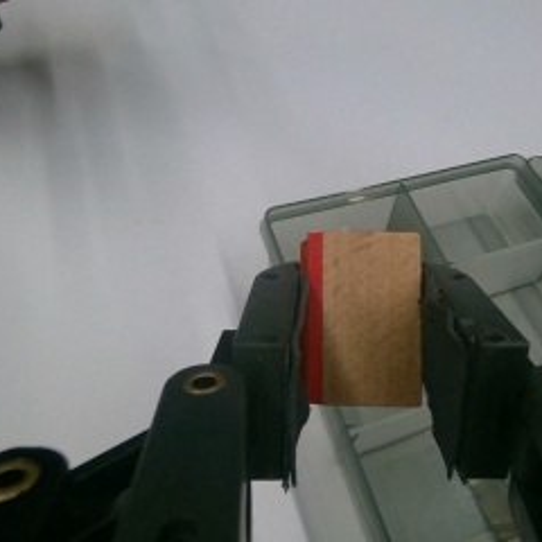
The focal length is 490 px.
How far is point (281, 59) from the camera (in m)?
0.33
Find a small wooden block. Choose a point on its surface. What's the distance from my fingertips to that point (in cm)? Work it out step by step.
Where the fingertips would meet: at (356, 299), depth ~ 11.2 cm
Small wooden block: at (360, 265), depth ~ 8.9 cm
Forward = object depth - fingertip depth = 8.9 - 11.2 = -2.3 cm
Right of the fingertips ~ -0.1 cm
Down from the fingertips ~ -0.8 cm
Distance = sqrt(forward**2 + right**2 + down**2) = sqrt((-2.3)**2 + (-0.1)**2 + (-0.8)**2) = 2.4 cm
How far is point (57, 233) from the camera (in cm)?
24.3
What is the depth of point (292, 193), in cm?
26.8
